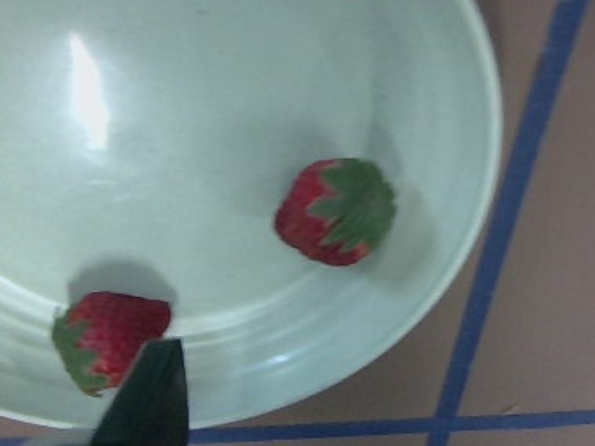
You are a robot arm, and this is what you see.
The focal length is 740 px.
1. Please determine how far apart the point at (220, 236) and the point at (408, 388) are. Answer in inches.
approx. 4.5 inches
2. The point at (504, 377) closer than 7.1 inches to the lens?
nope
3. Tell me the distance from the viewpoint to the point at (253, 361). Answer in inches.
approx. 10.3 inches
